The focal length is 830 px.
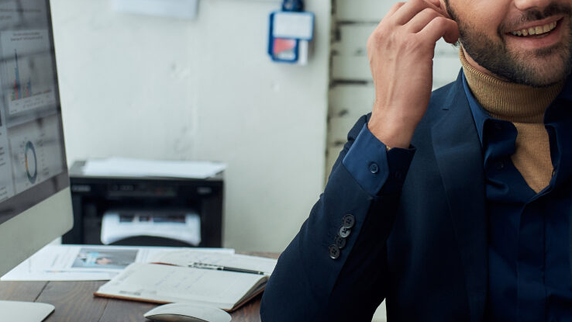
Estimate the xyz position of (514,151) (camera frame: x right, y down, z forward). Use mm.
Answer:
(348, -14, 1267)

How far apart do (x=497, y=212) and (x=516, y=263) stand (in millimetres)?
81

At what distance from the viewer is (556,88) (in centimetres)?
130

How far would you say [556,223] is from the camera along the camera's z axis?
4.02 feet

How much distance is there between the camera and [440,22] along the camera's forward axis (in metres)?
1.24

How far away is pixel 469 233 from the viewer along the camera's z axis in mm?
1225

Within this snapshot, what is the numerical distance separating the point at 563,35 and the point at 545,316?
0.42 meters

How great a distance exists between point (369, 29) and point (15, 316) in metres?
1.80

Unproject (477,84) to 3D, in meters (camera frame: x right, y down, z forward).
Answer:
(0.31, -0.12, 1.33)

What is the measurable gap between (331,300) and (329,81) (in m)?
1.73

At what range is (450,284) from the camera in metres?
1.22

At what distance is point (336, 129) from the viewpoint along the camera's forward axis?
2.86 m

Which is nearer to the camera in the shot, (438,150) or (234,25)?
(438,150)

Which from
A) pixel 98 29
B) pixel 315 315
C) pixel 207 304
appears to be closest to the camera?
pixel 315 315

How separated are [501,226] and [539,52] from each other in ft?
0.87

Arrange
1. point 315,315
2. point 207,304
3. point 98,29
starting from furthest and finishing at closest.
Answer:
point 98,29 → point 207,304 → point 315,315

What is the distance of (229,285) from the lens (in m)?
1.52

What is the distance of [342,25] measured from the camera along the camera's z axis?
2801 mm

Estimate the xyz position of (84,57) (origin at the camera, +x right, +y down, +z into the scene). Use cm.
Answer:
(-63, -32, 260)

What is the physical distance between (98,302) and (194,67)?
1.33m

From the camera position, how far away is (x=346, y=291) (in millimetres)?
1160

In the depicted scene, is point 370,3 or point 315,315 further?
point 370,3

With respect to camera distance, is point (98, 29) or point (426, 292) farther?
point (98, 29)
